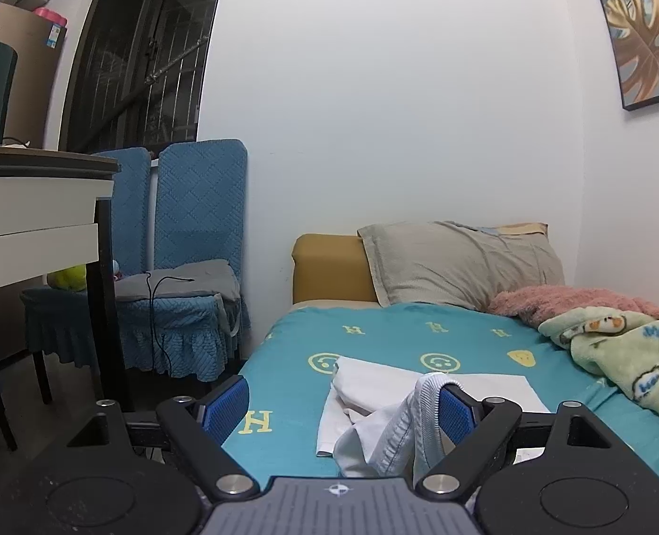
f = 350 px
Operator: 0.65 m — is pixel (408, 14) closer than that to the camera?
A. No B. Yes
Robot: A
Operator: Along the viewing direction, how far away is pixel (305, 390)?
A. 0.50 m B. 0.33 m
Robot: A
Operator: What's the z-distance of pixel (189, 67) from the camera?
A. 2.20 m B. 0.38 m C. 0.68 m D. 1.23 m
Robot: D
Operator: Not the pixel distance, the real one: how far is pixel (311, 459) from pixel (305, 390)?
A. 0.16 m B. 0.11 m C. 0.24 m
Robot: A
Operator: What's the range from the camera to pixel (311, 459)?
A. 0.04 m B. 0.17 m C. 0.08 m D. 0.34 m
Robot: D
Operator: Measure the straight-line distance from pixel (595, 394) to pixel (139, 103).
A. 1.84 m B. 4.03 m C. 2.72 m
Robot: A
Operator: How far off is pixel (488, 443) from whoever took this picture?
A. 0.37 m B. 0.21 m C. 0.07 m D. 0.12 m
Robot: C
